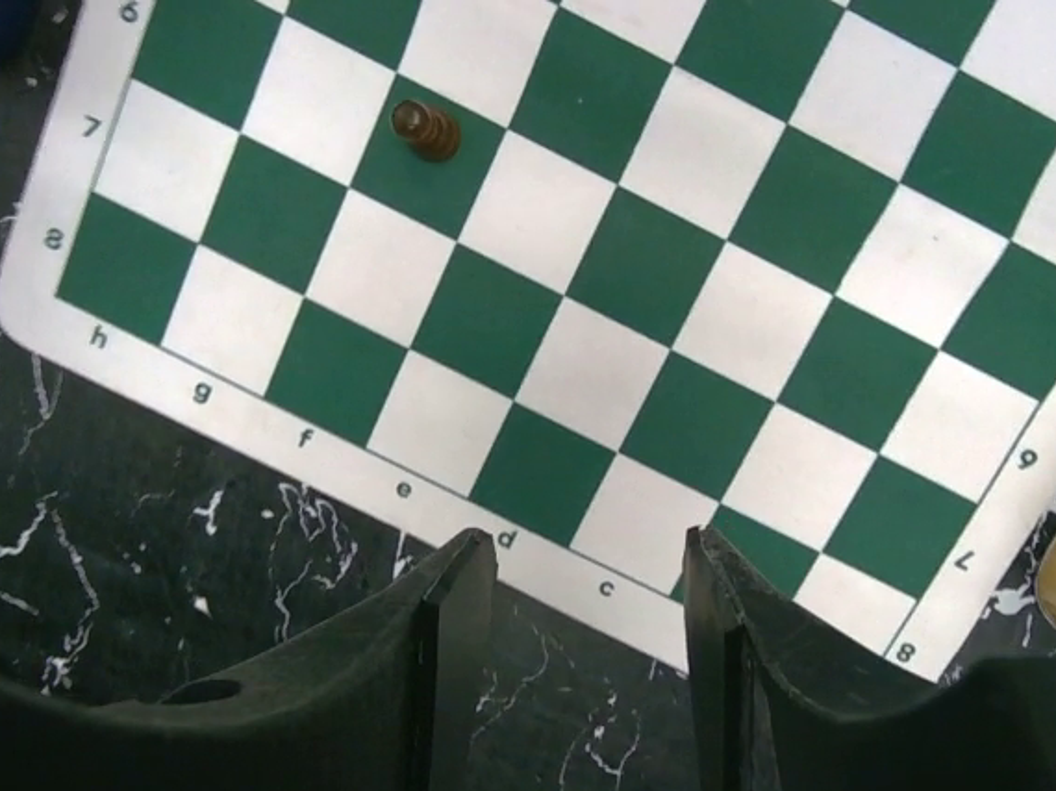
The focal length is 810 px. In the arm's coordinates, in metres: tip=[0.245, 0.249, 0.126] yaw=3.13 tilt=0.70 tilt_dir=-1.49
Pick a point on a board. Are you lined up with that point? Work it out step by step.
Board: at (764, 301)
Going straight down, the gripper lands at: (625, 448)
Gap right in the image ~ 0.043 m
Gap up in the image ~ 0.046 m
Image right, in the arm's axes = (cos(yaw), sin(yaw)) = (cos(3.13), sin(3.13)) = (-1.000, 0.012)
Image up, in the arm's axes = (-sin(yaw), cos(yaw)) = (-0.012, -1.000)
Move = gap right * image right + gap up * image up = 0.043 * (-1.000, 0.012) + 0.046 * (-0.012, -1.000) = (-0.044, -0.045) m
Target = tip + move = (0.245, 0.249) + (-0.044, -0.045) = (0.201, 0.204) m
Distance to move = sqrt((-0.044)**2 + (-0.045)**2) = 0.063 m
Lined up (within 0.02 m)? 0.063 >= 0.02, so no
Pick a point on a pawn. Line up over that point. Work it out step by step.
Pawn: at (430, 130)
Going straight down, the gripper lands at: (625, 448)
Gap right in the image ~ -0.052 m
Gap up in the image ~ 0.093 m
Image right, in the arm's axes = (cos(yaw), sin(yaw)) = (cos(3.13), sin(3.13)) = (-1.000, 0.012)
Image up, in the arm's axes = (-sin(yaw), cos(yaw)) = (-0.012, -1.000)
Move = gap right * image right + gap up * image up = -0.052 * (-1.000, 0.012) + 0.093 * (-0.012, -1.000) = (0.051, -0.094) m
Target = tip + move = (0.245, 0.249) + (0.051, -0.094) = (0.296, 0.155) m
Distance to move = sqrt(0.051**2 + (-0.094)**2) = 0.107 m
Lined up before moving (within 0.02 m)? 0.107 >= 0.02, so no
